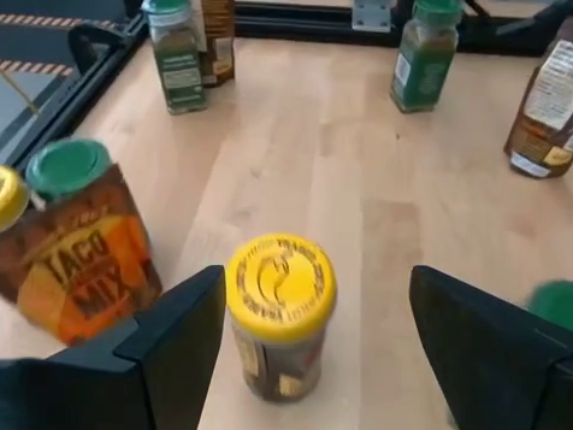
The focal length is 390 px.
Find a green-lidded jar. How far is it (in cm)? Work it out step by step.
Position in the image: (74, 160)
Endpoints: (33, 188), (100, 143)
Size in the image = sqrt((100 - 33)**2 + (188 - 143)**2) = 81 px
True size ~ 4.3 cm
Distance = focal length * true size / size in the image = 390 * 4.3 / 81 = 20.7 cm
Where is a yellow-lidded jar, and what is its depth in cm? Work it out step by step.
Position in the image: (282, 284)
Endpoints: (231, 317), (330, 317)
Size in the image = 330 - 231 = 99 px
True size ~ 4.1 cm
Distance = focal length * true size / size in the image = 390 * 4.1 / 99 = 16.2 cm
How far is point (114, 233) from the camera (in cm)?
22.1
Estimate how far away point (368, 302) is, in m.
0.278
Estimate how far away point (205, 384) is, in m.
0.088
